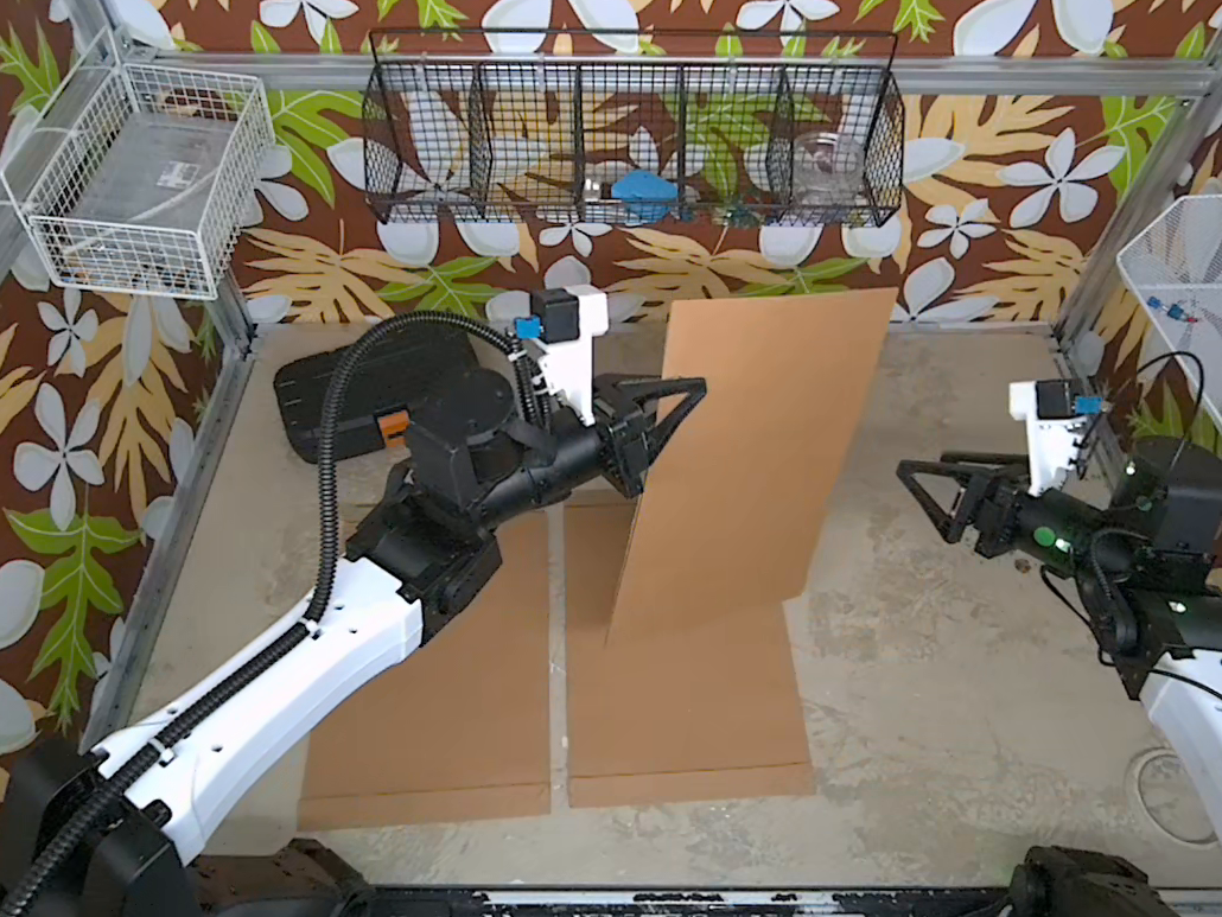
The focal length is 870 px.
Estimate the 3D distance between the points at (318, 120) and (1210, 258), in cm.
103.7
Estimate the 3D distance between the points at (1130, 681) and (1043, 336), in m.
0.796
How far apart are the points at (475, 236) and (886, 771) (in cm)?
80.0
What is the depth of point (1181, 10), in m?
0.920
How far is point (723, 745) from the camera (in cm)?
87.3
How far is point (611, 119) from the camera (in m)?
0.980
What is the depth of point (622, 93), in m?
0.953
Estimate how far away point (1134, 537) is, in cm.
59.9
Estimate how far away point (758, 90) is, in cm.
95.0
